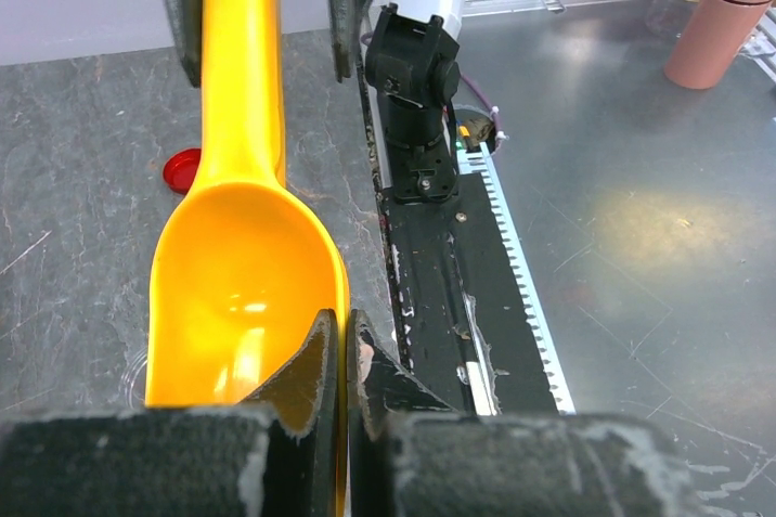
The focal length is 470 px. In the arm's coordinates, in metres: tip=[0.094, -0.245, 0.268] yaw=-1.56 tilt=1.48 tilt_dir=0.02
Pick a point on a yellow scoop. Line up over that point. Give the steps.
Yellow scoop: at (248, 270)
Where the gripper would land: (343, 320)
Offset right in the image ≈ -0.031 m
Offset up in the image ≈ 0.016 m
Image right, in the arm's axes = (cos(yaw), sin(yaw)) = (cos(-1.56), sin(-1.56)) = (0.011, -1.000)
Image up, in the arm's axes = (-sin(yaw), cos(yaw)) = (1.000, 0.011)
Move = offset right × image right + offset up × image up = -0.031 × (0.011, -1.000) + 0.016 × (1.000, 0.011) = (0.016, 0.031) m
New position = tip + move = (0.094, -0.245) + (0.016, 0.031) = (0.110, -0.214) m
Distance to move = √(0.016² + 0.031²) = 0.035 m
Already lined up (within 0.02 m)? 0.035 ≥ 0.02, so no
